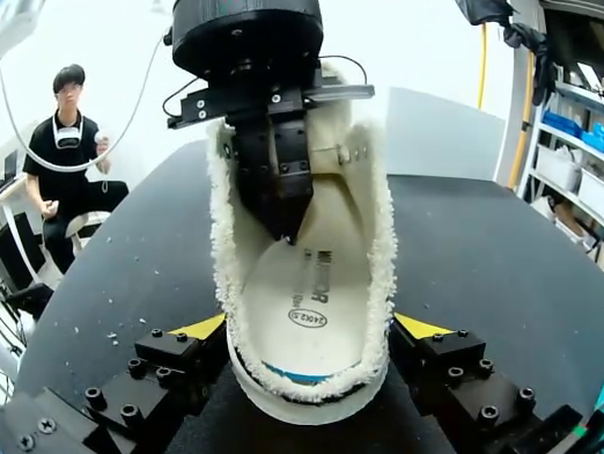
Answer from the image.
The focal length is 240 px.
Q: How much deeper does the spot at (424,56) sit in the image than the spot at (185,187)?
A: 34.7 inches
Q: Work out how far the spot at (405,418) is from the camera's viewpoint.
A: 3.2 inches
Q: From the camera, how far is the spot at (312,109)?
A: 5.7 inches
